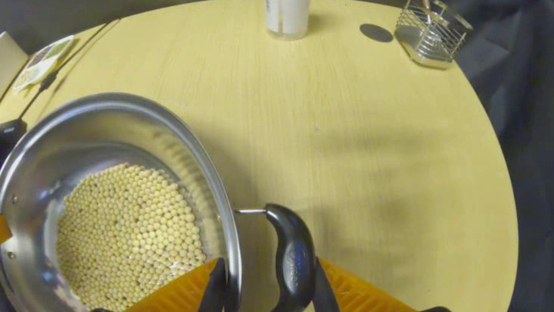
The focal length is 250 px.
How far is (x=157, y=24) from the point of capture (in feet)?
1.164

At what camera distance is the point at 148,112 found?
154 mm

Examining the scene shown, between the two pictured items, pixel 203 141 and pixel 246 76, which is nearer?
pixel 203 141

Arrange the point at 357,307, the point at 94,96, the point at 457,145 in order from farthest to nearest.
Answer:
the point at 457,145
the point at 94,96
the point at 357,307

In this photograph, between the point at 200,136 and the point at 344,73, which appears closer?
the point at 200,136

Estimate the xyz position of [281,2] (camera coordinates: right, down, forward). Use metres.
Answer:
(0.009, -0.222, 0.254)

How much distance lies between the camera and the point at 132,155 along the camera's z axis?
20.4 centimetres

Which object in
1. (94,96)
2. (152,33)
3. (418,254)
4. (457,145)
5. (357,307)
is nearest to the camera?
(357,307)

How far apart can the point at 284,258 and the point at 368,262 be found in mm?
112

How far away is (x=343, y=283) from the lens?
0.345ft

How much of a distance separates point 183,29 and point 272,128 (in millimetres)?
274

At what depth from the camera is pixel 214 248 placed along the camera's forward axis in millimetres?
170

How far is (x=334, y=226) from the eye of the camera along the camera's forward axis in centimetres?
20.4

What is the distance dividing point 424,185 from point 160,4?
1.928 ft

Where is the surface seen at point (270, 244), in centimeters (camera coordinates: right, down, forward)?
(-0.5, 8.6, 19.6)

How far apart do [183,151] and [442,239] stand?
258 mm

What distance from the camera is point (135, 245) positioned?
183mm

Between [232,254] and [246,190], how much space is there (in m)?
0.099

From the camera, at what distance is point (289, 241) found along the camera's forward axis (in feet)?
0.410

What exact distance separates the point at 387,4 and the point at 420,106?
0.342m

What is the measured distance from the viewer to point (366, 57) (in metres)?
0.308

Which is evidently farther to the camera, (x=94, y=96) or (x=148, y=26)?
(x=148, y=26)

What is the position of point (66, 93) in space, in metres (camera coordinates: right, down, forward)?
(-0.353, -0.126, 0.283)
